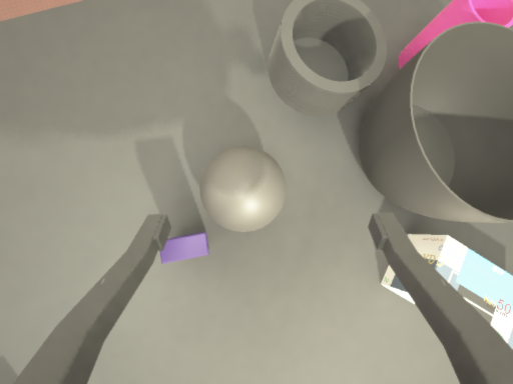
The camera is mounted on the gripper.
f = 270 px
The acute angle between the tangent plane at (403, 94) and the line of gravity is 1 deg.
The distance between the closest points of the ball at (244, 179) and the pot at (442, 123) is 78 mm.
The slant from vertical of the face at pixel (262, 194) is 68 deg.
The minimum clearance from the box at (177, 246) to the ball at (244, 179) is 10 mm.
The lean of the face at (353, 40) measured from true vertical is 0 deg.
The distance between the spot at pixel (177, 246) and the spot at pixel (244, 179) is 59 mm.
